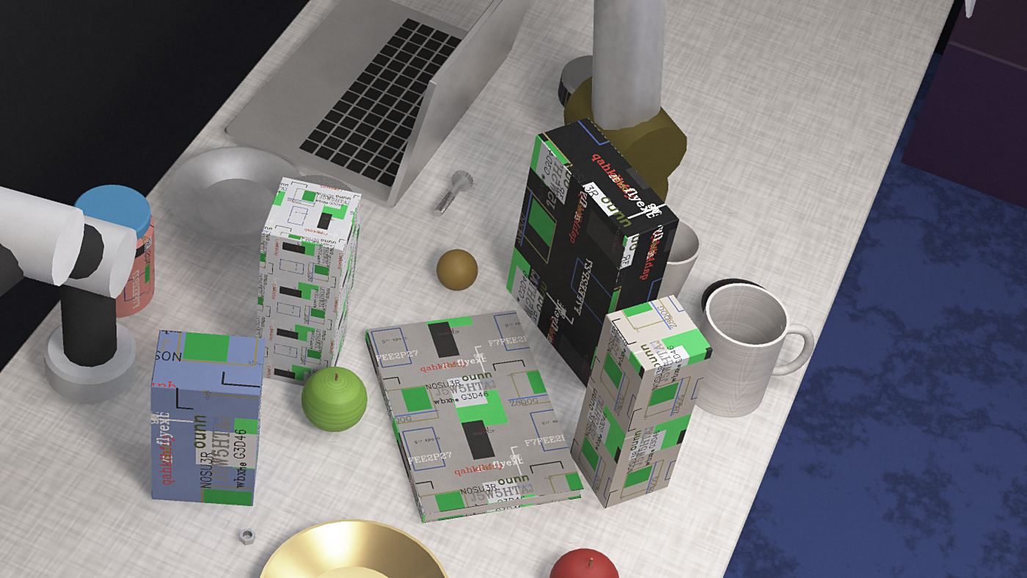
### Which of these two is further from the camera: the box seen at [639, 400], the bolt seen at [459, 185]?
The bolt.

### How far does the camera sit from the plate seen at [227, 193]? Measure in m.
1.95 m.

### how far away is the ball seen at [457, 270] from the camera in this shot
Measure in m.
1.87 m.

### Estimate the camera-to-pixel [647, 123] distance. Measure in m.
1.90 m.

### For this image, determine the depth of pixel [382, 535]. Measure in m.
1.66 m.

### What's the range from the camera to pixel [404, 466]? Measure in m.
1.74 m.

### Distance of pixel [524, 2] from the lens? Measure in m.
2.07 m.

